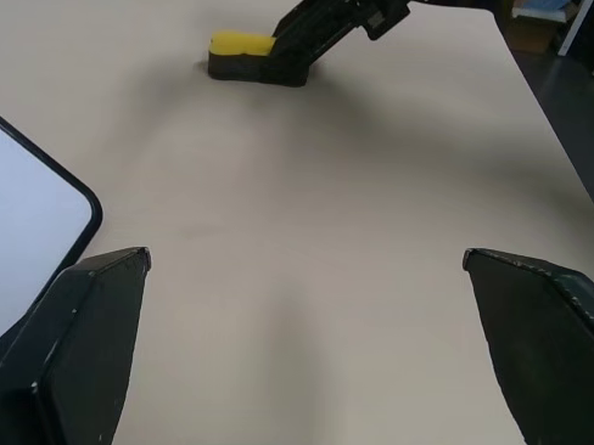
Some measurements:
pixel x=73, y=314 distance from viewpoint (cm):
6.5
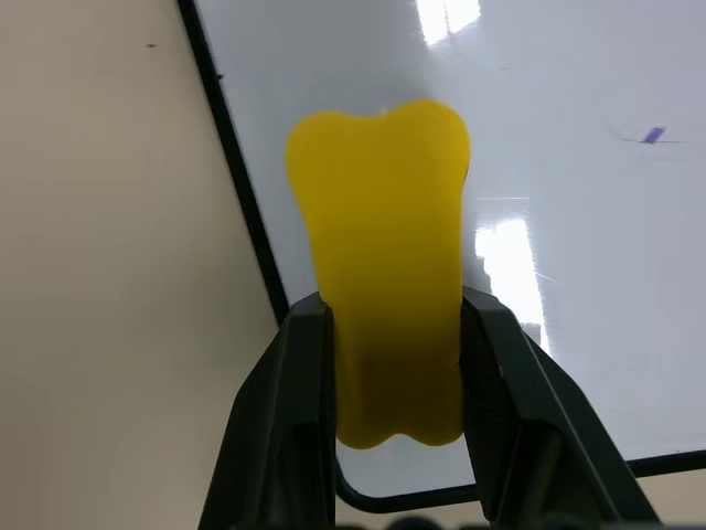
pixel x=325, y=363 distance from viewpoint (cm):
6.9
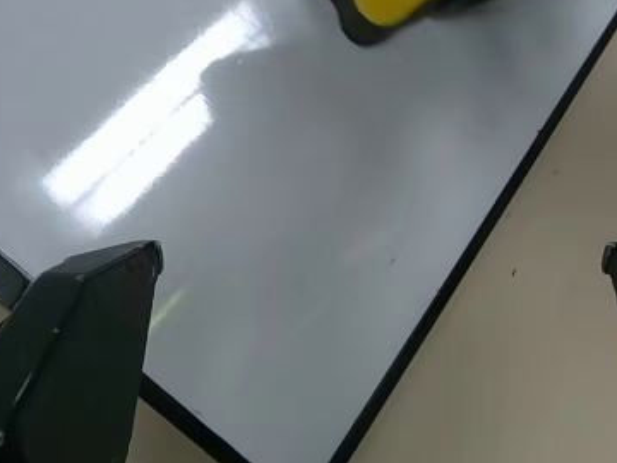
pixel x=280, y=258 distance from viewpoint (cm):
19.6
